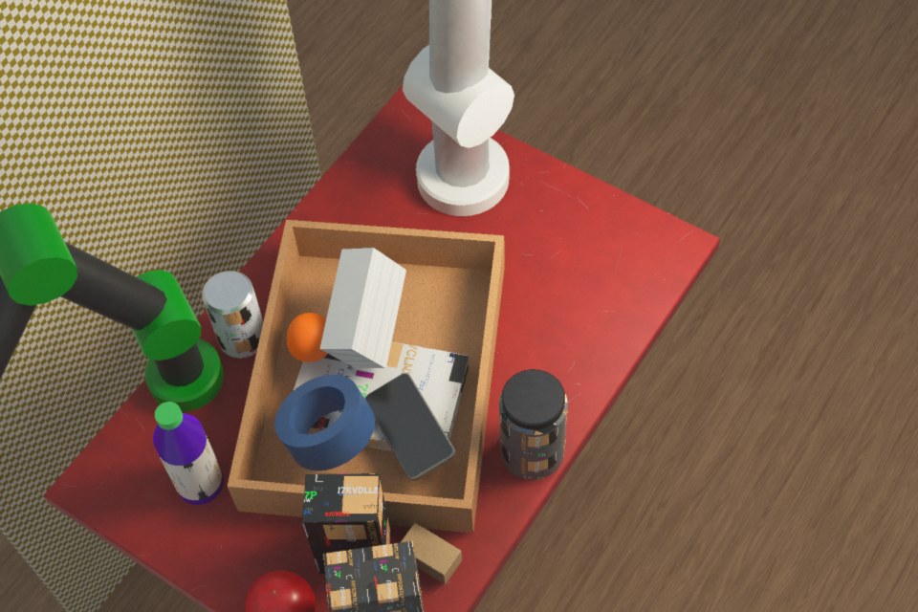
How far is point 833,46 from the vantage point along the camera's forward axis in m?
3.244

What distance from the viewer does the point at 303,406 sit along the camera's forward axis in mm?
1751

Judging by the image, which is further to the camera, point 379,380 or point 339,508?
point 379,380

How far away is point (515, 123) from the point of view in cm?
315.8

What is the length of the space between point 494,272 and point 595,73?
149.7 cm

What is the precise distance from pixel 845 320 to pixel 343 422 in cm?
150.0

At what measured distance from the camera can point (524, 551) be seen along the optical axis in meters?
2.613

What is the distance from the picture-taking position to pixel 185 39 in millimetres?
1978

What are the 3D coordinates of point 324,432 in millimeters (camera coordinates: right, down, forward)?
(-163, 154, 1683)

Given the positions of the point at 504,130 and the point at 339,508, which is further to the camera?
the point at 504,130

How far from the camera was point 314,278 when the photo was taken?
193.4 cm

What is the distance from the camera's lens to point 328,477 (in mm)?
1598

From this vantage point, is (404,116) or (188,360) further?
(404,116)

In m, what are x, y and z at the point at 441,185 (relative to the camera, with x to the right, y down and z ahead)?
(-0.025, -0.172, 1.971)

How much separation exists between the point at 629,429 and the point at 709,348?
25.1 cm

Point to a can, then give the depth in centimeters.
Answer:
(233, 313), 177.4 centimeters

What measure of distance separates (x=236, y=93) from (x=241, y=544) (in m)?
0.765

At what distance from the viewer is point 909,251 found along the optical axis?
9.627ft
